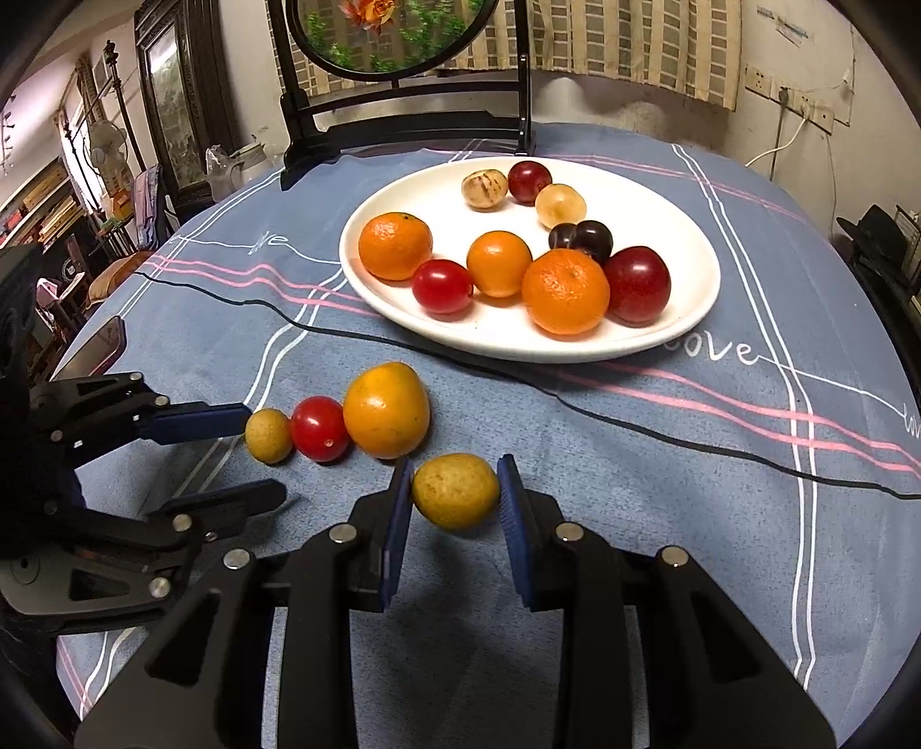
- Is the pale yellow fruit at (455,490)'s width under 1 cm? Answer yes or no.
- No.
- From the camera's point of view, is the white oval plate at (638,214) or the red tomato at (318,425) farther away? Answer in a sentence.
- Comparing the white oval plate at (638,214) and the red tomato at (318,425), the more distant object is the white oval plate.
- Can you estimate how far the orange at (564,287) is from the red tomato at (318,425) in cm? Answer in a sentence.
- A string stretched from the red tomato at (318,425) to the orange at (564,287) would measure 12.6 cm.
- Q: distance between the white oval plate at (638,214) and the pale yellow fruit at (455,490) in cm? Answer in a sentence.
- Taking depth into account, the white oval plate at (638,214) and the pale yellow fruit at (455,490) are 26.0 cm apart.
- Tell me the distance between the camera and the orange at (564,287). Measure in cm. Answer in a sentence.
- From the viewpoint of this photo, the orange at (564,287) is 15.6 cm away.
